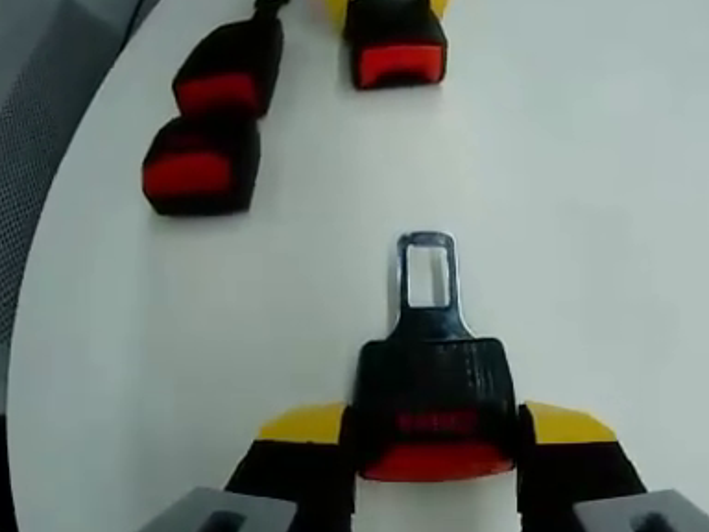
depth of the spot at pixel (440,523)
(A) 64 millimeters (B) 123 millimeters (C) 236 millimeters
(B)
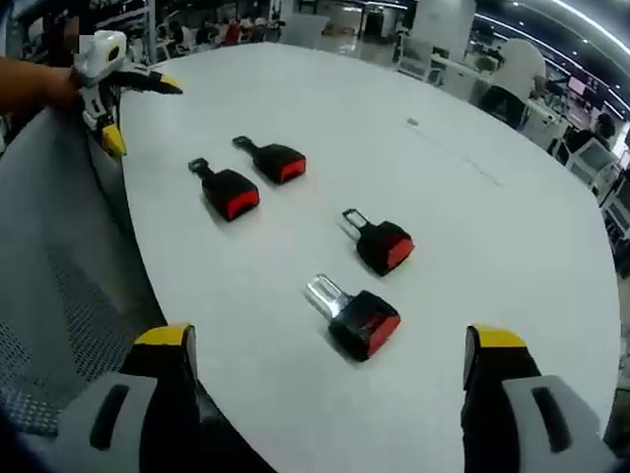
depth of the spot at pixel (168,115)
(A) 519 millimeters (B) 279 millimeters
(A)
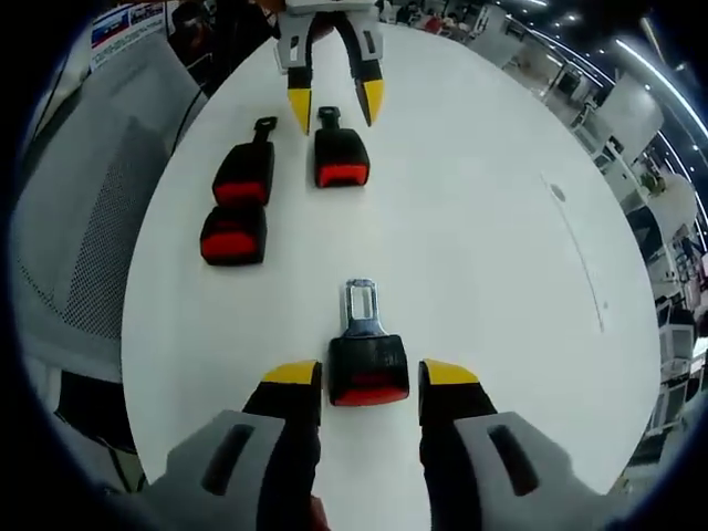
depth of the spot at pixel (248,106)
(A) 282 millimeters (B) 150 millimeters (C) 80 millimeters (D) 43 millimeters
(A)
